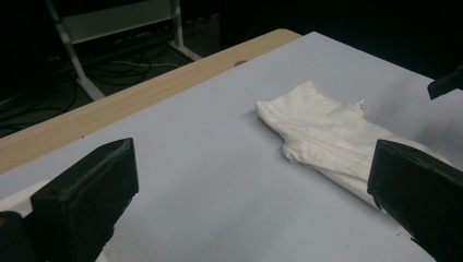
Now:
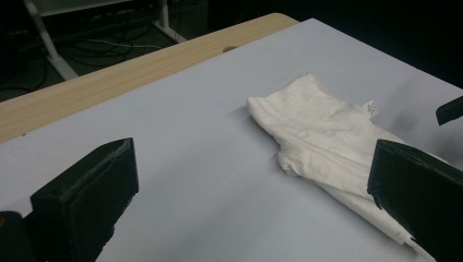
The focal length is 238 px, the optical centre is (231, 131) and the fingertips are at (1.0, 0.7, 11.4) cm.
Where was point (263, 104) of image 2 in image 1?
[269, 106]
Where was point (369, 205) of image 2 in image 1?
[358, 182]
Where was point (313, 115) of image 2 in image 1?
[313, 114]
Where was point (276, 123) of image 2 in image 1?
[280, 122]
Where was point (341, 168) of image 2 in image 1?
[334, 155]
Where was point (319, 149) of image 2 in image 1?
[316, 140]
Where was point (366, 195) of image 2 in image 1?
[355, 175]
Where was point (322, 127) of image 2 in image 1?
[320, 123]
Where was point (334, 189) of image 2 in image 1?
[328, 171]
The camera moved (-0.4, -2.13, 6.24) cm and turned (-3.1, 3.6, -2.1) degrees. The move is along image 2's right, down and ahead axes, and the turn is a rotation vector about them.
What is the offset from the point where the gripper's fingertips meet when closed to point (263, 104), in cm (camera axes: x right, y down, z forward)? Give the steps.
Match in image 1: (269, 106)
Lens distortion: small, but the parallax is too slight for a reliable depth
Estimated depth ≈ 30.7 cm
Right of the camera = (x - centre x) * depth / focal length = (263 - 231) * 30.7 / 238 = 4.1 cm
Down from the camera = (y - centre y) * depth / focal length = (104 - 131) * 30.7 / 238 = -3.5 cm
Offset = (right, down, depth) - fingertips = (4.1, -3.5, 30.7) - (1.0, 0.7, 11.4) = (3.1, -4.2, 19.3) cm
Between the fingers? no
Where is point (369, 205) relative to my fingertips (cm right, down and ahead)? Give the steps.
Match in image 1: (358, 182)
Lens distortion: small
Without the rotation = (358, 182) rotated by (3.1, -3.6, 2.1) degrees = (337, 171)
Disparity in y = 171 - 205 = -34 px
Pixels from centre = 171 - 131 = 40 px
Depth = (focal length * move down - pixels from centre * move ahead) / disparity = (238 * (-2.13) - 40 * 6.24) / (-34) = (-506.94 - 249.6) / (-34) = -756.54 / (-34) = 22.3 cm
Right of the camera ≈ 13.1 cm
Down from the camera ≈ 7.1 cm
Offset = (right, down, depth) - fingertips = (13.1, 7.1, 22.3) - (1.0, 0.7, 11.4) = (12.1, 6.4, 10.9) cm
Between the fingers? no
